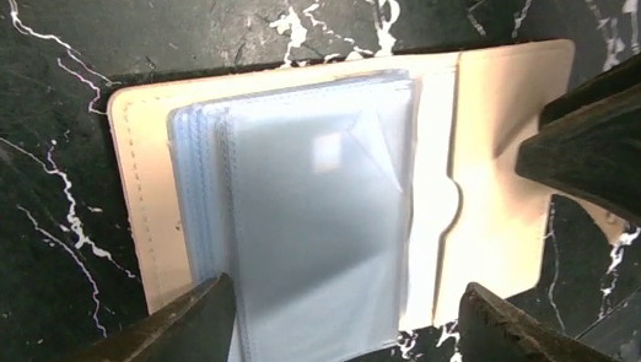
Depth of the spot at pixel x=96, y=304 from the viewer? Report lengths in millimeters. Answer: 146 millimeters
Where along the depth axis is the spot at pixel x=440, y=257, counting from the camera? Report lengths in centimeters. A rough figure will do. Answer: 20 centimeters
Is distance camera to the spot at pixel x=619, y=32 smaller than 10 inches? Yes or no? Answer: yes
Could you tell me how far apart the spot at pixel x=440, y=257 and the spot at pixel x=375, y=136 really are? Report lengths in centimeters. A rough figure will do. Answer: 6 centimeters
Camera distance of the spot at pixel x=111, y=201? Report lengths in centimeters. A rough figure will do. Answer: 14 centimeters
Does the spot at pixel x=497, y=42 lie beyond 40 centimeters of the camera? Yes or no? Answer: no
